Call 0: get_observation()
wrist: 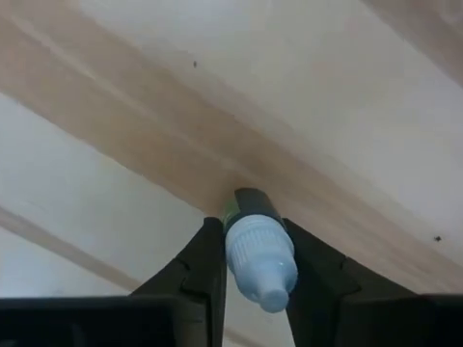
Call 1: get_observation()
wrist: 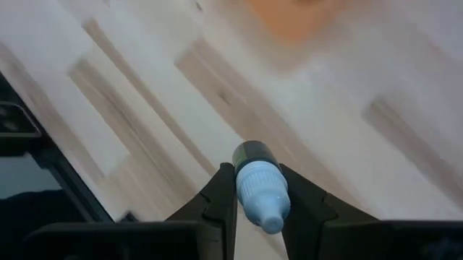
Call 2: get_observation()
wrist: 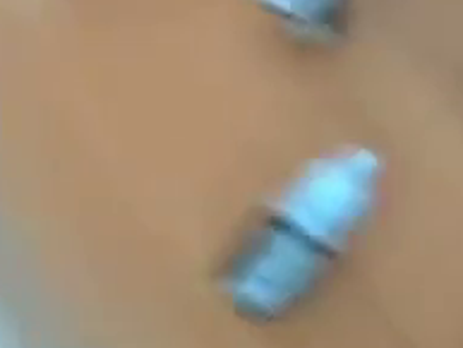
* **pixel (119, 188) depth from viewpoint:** 214 mm
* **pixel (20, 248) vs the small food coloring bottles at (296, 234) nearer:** the small food coloring bottles at (296, 234)
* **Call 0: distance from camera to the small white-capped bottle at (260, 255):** 78 mm
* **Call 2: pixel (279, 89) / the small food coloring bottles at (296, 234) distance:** 41 mm
